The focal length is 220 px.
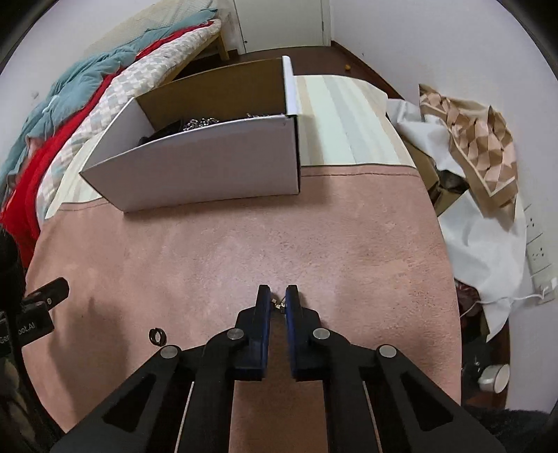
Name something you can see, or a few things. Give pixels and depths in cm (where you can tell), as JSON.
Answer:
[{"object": "cup", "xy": [495, 378]}, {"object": "small dark ring", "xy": [158, 336]}, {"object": "white cardboard box", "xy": [209, 174], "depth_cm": 14.0}, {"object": "pink cloth", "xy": [244, 251], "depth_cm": 14.8}]

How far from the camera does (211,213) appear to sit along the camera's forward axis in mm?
166

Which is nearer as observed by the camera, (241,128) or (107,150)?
(241,128)

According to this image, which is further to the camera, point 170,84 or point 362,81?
point 362,81

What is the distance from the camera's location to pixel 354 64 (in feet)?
3.993

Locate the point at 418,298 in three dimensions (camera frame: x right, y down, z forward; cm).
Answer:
(9.5, 4.1, 11.8)

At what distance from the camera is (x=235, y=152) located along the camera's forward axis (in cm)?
12.3

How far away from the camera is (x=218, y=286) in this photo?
13.9 centimetres

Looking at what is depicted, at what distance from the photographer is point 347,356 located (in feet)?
0.212

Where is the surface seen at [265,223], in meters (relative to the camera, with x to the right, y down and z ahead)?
(-0.008, -0.010, 0.156)

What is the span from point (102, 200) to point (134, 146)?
82 mm

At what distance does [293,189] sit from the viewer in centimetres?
15.8

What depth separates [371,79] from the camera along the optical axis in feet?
3.507

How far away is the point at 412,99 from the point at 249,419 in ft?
4.090

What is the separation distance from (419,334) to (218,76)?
0.914 ft

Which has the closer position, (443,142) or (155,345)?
(155,345)

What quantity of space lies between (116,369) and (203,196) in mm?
168

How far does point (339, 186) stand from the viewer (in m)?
0.163
